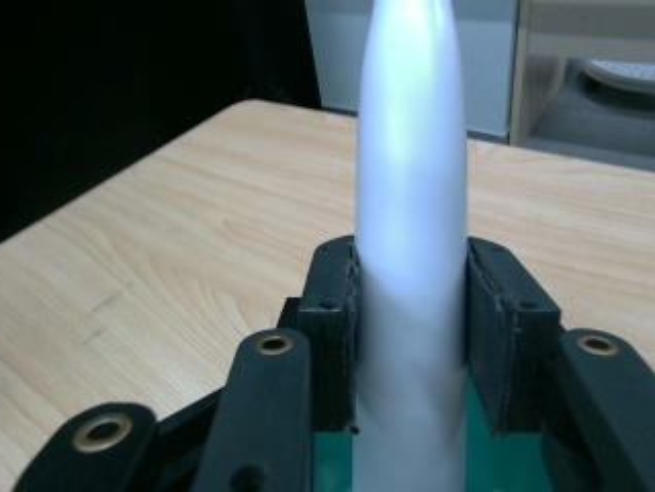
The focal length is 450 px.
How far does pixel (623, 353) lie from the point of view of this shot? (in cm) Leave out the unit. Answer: 6.2
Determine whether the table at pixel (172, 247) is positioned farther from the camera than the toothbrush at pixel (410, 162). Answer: Yes
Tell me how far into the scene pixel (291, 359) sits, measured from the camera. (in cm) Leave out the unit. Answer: 6.7
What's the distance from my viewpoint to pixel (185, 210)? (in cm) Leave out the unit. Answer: 37.5
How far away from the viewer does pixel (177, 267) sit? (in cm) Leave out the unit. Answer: 32.2
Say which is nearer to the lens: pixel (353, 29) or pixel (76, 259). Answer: pixel (76, 259)
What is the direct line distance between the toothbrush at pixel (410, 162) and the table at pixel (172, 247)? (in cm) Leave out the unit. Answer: 28.6
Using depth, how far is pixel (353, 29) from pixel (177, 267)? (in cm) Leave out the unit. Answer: 127.8
